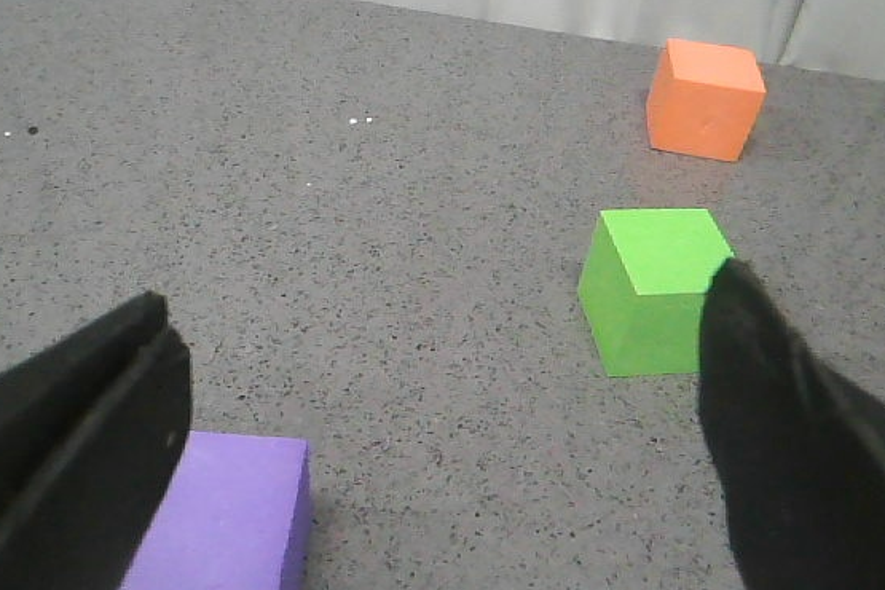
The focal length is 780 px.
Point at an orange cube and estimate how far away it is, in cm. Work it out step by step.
Pixel: (708, 91)
Edges: (696, 155), (714, 45)
Size in the image = √((714 − 696)² + (155 − 45)²) = 111 px
True size ≈ 8.0 cm
Distance = focal length × true size / size in the image = 780 × 8.0 / 111 = 56.2 cm
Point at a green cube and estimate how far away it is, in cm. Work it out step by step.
Pixel: (651, 263)
Edges: (656, 209), (656, 373)
Size in the image = 373 − 209 = 164 px
True size ≈ 8.4 cm
Distance = focal length × true size / size in the image = 780 × 8.4 / 164 = 40.0 cm
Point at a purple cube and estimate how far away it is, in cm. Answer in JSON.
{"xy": [227, 534], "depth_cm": 26.1}
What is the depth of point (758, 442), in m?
0.090
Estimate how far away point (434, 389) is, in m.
0.385
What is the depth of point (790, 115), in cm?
62.5
